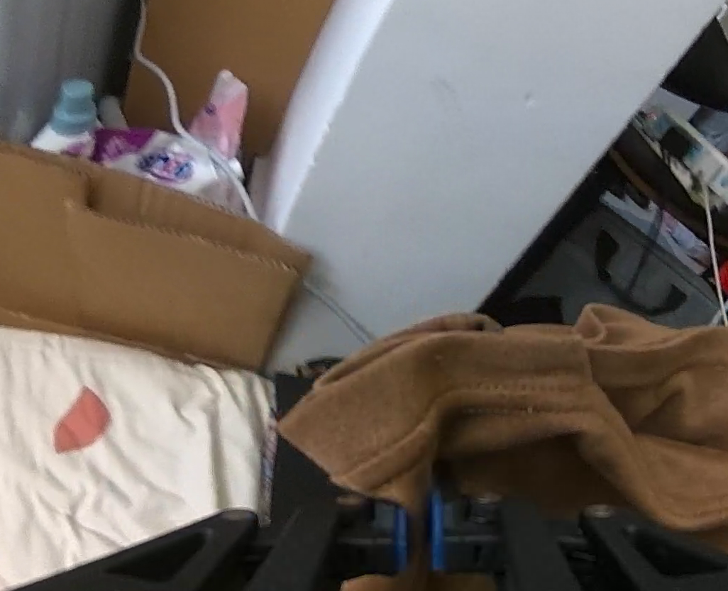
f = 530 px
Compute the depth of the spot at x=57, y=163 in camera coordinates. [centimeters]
41.9
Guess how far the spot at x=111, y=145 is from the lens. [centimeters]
46.4
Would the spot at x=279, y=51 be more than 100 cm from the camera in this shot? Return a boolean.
false
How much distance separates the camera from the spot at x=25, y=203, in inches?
17.3
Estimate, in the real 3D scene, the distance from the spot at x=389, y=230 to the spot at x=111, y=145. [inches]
11.5
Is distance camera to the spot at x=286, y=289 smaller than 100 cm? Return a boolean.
true
